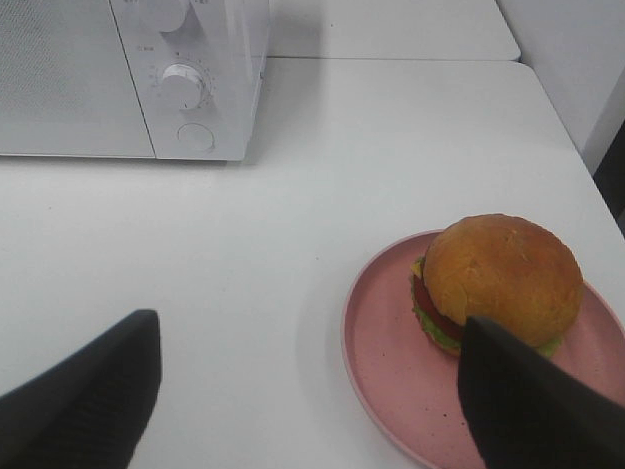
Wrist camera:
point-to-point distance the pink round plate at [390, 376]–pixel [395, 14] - 0.61 metres.
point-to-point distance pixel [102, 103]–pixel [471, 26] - 0.54 metres.
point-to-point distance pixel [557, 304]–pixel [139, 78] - 0.38 metres.
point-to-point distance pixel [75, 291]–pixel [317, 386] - 0.22 metres.
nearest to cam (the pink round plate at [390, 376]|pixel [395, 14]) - The pink round plate at [390, 376].
